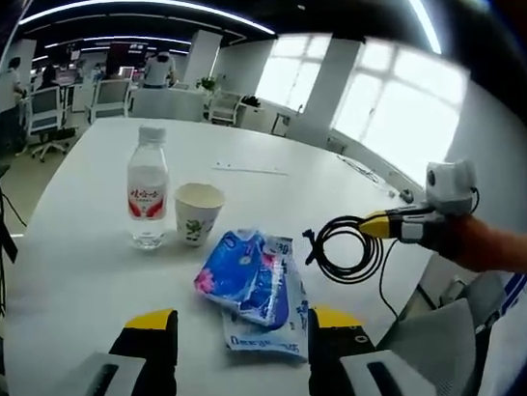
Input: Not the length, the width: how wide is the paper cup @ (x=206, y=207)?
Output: about 6.0 centimetres
